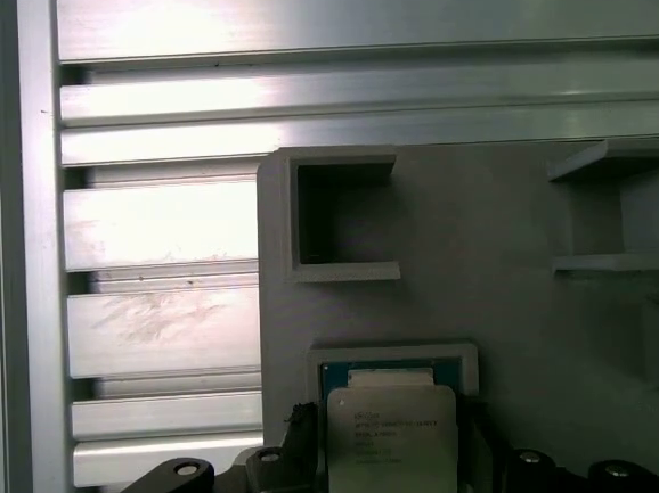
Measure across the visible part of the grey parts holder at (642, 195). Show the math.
Actual span ≈ 3.8 cm
Opposite edges: (632, 140), (639, 269)
Span in the image = √((639 − 632)² + (269 − 140)²) = 129 px
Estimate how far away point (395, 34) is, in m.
0.175
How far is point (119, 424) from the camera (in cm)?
16.7
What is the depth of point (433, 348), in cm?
15.4
